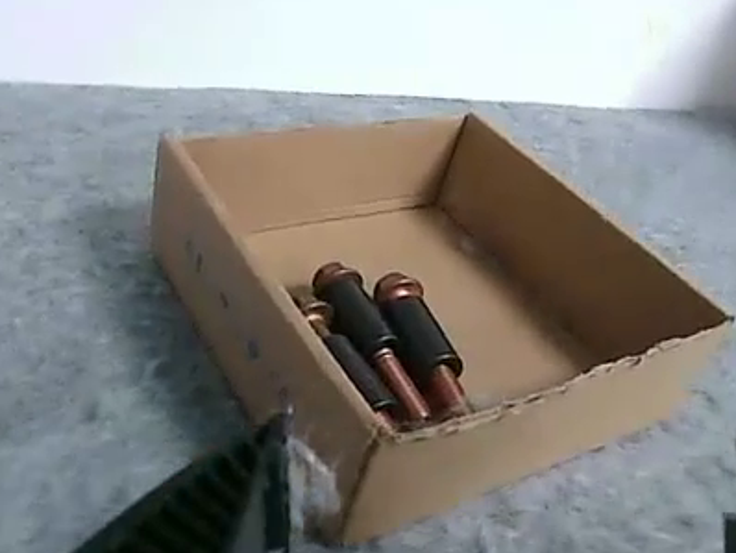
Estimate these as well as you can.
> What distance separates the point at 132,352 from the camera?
Along the camera's viewing axis, the point at 132,352 is 28.7 cm out.
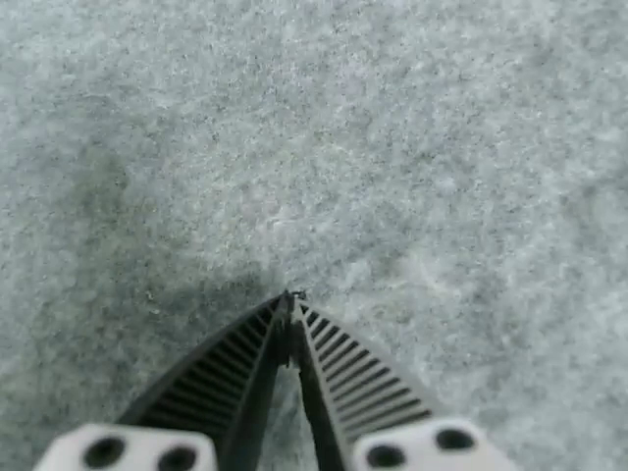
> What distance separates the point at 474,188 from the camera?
Along the camera's viewing axis, the point at 474,188 is 14.7 cm out.
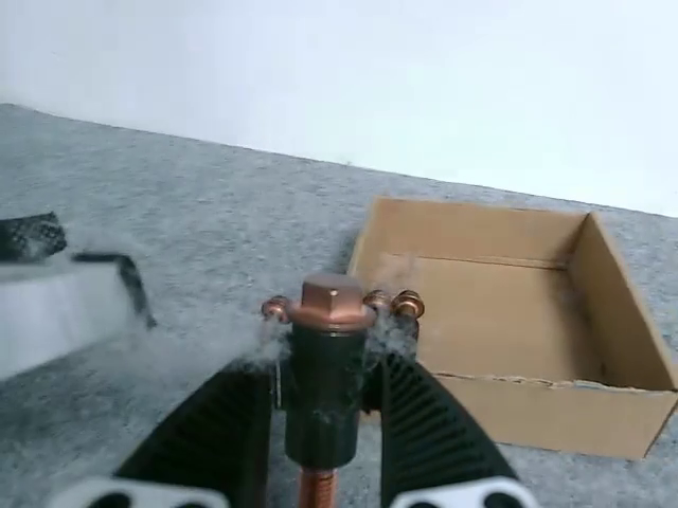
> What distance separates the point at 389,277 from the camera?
Along the camera's viewing axis, the point at 389,277 is 34.4 cm out.
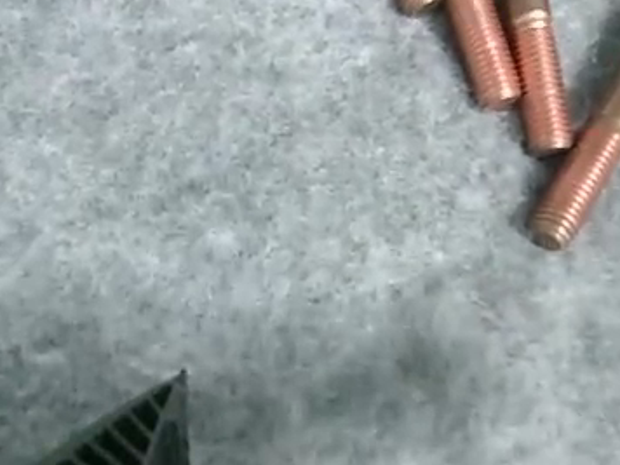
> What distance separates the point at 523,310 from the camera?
Along the camera's viewing axis, the point at 523,310 is 16.5 cm out.
